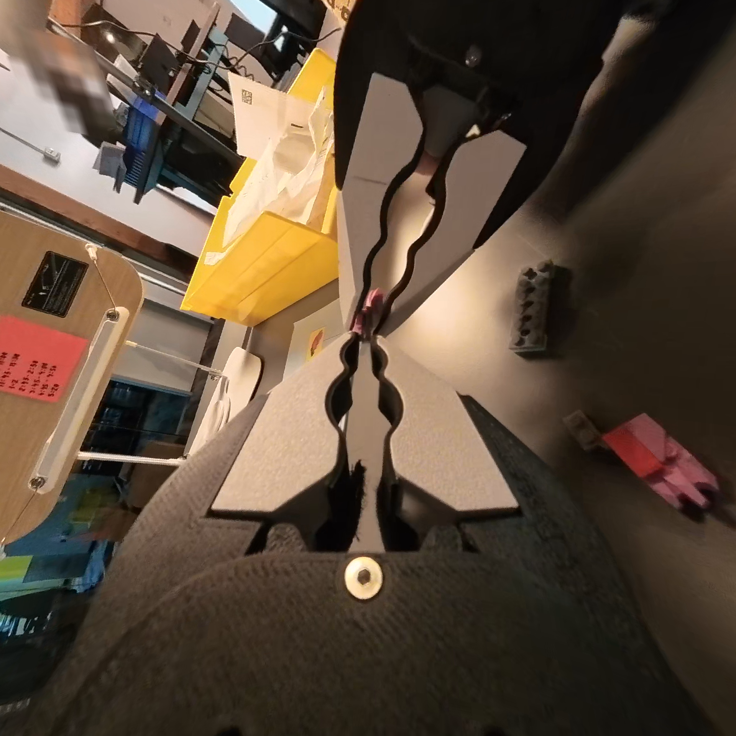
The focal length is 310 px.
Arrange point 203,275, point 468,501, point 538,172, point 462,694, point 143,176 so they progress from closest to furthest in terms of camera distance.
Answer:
point 462,694, point 468,501, point 538,172, point 203,275, point 143,176

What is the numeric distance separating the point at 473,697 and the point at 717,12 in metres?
0.277

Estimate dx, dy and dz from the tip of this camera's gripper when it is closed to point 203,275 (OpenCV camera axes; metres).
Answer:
(-0.248, -0.125, 0.312)

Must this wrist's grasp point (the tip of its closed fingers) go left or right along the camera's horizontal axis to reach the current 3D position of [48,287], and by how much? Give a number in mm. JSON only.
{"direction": "left", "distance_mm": 365}

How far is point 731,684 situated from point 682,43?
0.856 ft

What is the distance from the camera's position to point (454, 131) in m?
0.138

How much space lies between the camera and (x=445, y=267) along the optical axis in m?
0.139

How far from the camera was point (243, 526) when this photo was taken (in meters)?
0.061

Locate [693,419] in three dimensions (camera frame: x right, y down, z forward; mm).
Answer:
(114, 18, 108)

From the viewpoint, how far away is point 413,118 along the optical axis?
118 millimetres

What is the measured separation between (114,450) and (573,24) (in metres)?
4.827

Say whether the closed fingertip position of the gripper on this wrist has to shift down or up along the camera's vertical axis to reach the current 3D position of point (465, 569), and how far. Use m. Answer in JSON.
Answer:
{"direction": "down", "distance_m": 0.049}

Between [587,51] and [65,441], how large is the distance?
50.1 centimetres

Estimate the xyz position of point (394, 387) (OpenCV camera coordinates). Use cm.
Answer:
(0.9, 0.6, 10.0)

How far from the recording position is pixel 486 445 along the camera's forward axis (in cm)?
7.9

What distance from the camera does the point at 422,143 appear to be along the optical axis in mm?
124

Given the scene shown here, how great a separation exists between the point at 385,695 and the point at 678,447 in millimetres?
121

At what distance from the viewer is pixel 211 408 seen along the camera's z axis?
503 mm

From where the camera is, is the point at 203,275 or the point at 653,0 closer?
the point at 653,0

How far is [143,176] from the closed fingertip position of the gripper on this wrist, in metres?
2.550

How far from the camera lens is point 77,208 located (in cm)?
219.8

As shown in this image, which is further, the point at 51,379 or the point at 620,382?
the point at 51,379

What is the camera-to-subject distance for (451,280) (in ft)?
0.700

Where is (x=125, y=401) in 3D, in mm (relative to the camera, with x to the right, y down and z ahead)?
(-2884, 404, 3673)

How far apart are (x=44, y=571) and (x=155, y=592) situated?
6.049 metres

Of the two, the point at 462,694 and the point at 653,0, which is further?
the point at 653,0

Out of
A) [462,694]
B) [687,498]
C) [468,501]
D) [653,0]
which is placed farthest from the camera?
[653,0]
